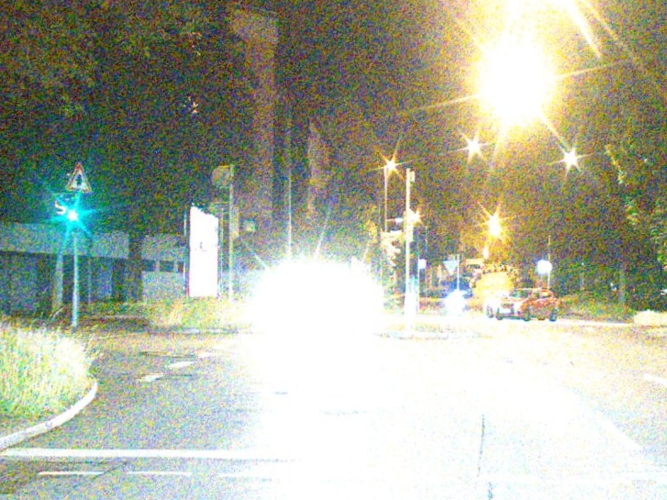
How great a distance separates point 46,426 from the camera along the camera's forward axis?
49.2ft

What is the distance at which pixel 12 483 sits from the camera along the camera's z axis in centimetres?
1167

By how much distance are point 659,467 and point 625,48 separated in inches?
1340

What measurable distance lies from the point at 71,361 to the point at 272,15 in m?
57.5

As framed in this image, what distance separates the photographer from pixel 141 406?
18.1 m

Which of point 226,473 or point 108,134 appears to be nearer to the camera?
point 226,473

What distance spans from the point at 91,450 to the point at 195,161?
36765 millimetres

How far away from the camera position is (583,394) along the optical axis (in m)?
20.2

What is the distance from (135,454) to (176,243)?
5273cm

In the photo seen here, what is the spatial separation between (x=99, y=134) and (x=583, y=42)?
16.5m

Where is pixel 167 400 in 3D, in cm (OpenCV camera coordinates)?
(-207, 181, 1912)

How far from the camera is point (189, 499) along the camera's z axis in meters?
10.6

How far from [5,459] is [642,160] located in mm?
34976

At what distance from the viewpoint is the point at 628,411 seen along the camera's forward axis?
58.6ft

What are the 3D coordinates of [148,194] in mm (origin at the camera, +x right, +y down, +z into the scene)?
(-6062, -1716, 50421)

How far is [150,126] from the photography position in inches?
1955

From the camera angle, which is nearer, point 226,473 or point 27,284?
point 226,473

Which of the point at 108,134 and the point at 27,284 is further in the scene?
the point at 27,284

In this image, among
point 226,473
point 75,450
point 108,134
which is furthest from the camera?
point 108,134

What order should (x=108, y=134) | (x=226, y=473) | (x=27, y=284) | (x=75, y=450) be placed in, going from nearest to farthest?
(x=226, y=473), (x=75, y=450), (x=108, y=134), (x=27, y=284)

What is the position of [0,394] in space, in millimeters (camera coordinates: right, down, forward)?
(-3402, 1433, 15876)

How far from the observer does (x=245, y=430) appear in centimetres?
1541

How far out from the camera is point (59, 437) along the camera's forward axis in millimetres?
14924
